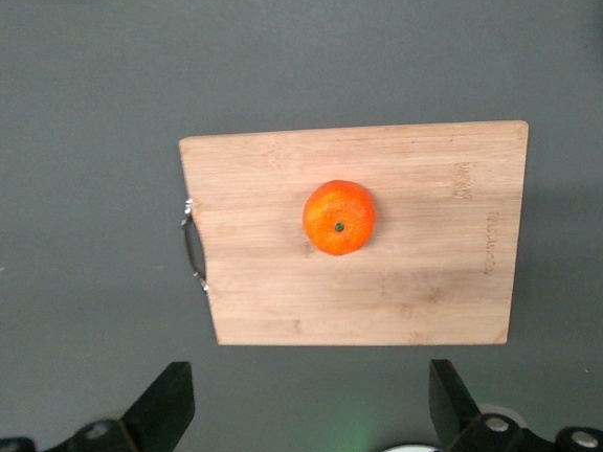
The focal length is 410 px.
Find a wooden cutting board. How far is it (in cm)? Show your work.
Pixel: (431, 278)
Endpoints: (202, 243), (517, 231)
Span in the image = √((517 - 202)² + (243 - 231)²) = 315 px
Real span ≈ 32.5 cm
Depth = focal length × real span / span in the image = 410 × 32.5 / 315 = 42.3 cm
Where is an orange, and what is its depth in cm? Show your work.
Pixel: (338, 213)
Endpoints: (339, 180), (339, 254)
Span in the image = 254 - 180 = 74 px
Real span ≈ 6.8 cm
Depth = focal length × real span / span in the image = 410 × 6.8 / 74 = 37.7 cm
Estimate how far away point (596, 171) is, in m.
0.388
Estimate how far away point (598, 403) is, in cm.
47.9
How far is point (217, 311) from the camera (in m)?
0.464
